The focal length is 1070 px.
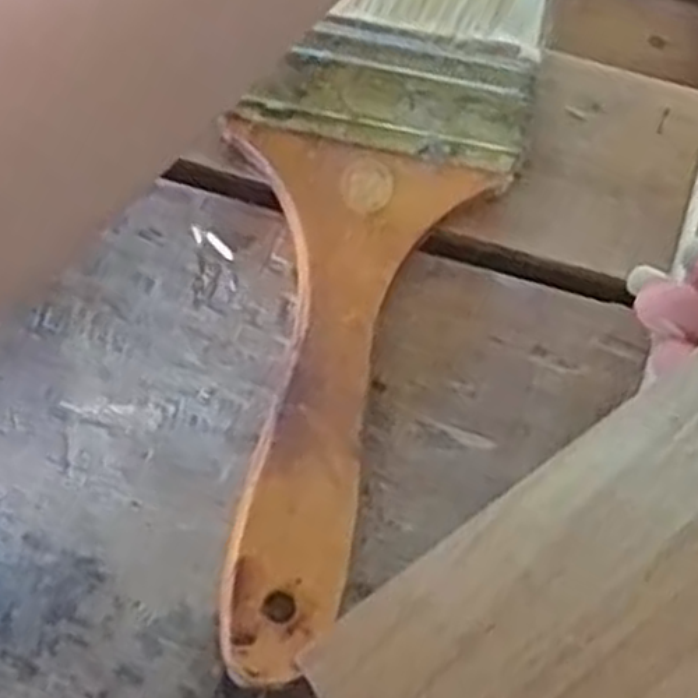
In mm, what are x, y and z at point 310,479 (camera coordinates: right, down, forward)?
(-9, 30, 248)

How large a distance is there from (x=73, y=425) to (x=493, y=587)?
108 mm

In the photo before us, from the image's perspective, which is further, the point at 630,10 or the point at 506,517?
the point at 630,10

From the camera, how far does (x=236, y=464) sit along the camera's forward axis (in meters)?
0.26

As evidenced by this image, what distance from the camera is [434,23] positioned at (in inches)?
10.12

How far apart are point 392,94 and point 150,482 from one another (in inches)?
4.34

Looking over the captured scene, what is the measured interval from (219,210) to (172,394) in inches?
1.85

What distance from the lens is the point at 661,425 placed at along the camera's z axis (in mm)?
214

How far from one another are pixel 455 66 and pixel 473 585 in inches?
4.84

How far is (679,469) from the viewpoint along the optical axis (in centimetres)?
20.9

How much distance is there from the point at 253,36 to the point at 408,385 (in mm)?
109

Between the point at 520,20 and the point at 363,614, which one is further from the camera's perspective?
the point at 520,20

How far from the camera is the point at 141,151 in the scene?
0.19 m

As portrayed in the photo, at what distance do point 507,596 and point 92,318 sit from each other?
11.8cm

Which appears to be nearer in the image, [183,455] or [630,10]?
[183,455]

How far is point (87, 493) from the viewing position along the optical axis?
25.4cm

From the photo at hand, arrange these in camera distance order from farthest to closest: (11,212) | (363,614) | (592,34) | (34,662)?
(592,34), (34,662), (363,614), (11,212)

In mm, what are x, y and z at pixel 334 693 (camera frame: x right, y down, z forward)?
(-3, 65, 207)

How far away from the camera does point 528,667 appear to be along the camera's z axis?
0.661ft

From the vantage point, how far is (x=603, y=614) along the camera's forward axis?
20.2 centimetres

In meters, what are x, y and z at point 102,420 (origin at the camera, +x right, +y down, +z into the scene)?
(-0.059, 0.017, 0.255)

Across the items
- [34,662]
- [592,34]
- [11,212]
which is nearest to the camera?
[11,212]

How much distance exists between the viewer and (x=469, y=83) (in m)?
0.26
